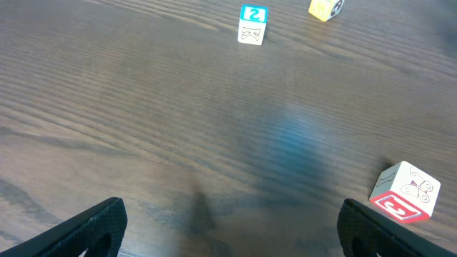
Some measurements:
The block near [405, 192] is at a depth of 0.164 m.
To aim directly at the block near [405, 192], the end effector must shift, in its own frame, down.
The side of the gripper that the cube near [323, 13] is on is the right.
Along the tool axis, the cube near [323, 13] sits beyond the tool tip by 0.268 m.
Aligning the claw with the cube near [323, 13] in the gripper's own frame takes 0.122 m right and 0.075 m up.
